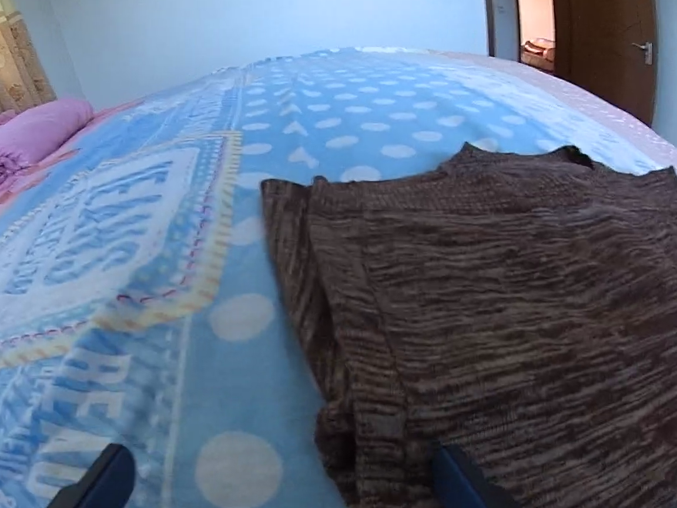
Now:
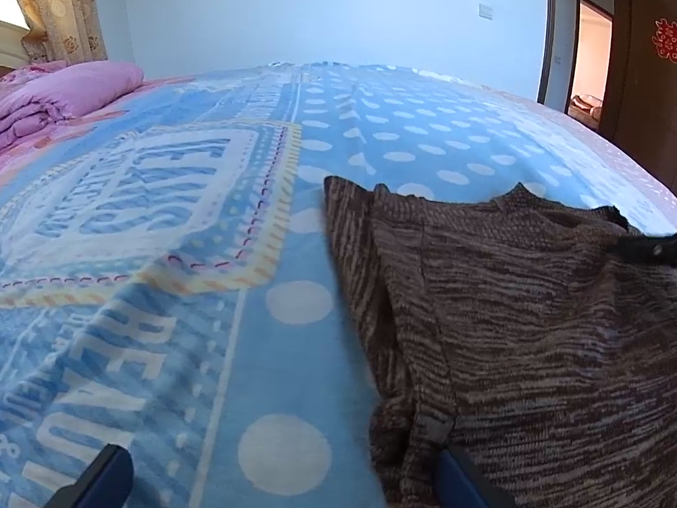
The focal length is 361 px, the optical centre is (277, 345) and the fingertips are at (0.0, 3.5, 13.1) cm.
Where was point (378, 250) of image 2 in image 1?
[314, 248]
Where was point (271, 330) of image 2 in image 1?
[217, 350]
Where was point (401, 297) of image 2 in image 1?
[337, 292]
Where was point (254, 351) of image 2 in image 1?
[202, 374]
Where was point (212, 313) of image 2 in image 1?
[162, 344]
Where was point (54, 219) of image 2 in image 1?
[20, 275]
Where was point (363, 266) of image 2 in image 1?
[301, 268]
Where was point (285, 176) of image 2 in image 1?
[225, 188]
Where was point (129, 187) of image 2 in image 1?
[84, 229]
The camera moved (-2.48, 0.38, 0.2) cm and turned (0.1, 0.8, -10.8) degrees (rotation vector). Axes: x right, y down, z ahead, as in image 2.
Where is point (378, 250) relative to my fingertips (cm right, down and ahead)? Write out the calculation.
In image 1: (314, 248)
Lens distortion: small
With the camera's turn undone = (314, 248) rotated by (-0.1, -0.8, 10.8) degrees = (326, 257)
Disparity in x = 326 − 378 = -52 px
Pixels from centre = 326 − 277 = 49 px
Depth = (focal length × move right − pixels from centre × move ahead) ÷ disparity = (361 × (-2.48) − 49 × 0.2) ÷ (-52) = (-895.28 − 9.8) ÷ (-52) = -905.08 ÷ (-52) = 17.4 cm
Right of the camera ≈ 5.1 cm
Down from the camera ≈ -4.8 cm
From the fingertips = (right, down, depth) − fingertips = (5.1, -4.8, 17.4) − (0.0, 3.5, 13.1) = (5.1, -8.3, 4.3) cm
Between the fingers? no
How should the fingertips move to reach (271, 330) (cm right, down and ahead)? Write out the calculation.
In image 1: (217, 350)
Lens distortion: small
With the camera's turn undone = (217, 350) rotated by (-0.1, -0.8, 10.8) degrees = (212, 339)
Disparity in x = 212 − 271 = -59 px
Pixels from centre = 212 − 277 = -65 px
Depth = (focal length × move right − pixels from centre × move ahead) ÷ disparity = (361 × (-2.48) − (-65) × 0.2) ÷ (-59) = (-895.28 − (-13)) ÷ (-59) = -882.28 ÷ (-59) = 15.0 cm
Right of the camera = (x − centre x) × depth ÷ focal length = (271 − 277) × 15.0 ÷ 361 = -0.2 cm
Down from the camera = (y − centre y) × depth ÷ focal length = (330 − 345) × 15.0 ÷ 361 = -0.6 cm
From the fingertips = (right, down, depth) − fingertips = (-0.2, -0.6, 15.0) − (0.0, 3.5, 13.1) = (-0.2, -4.1, 1.9) cm
Between the fingers? no
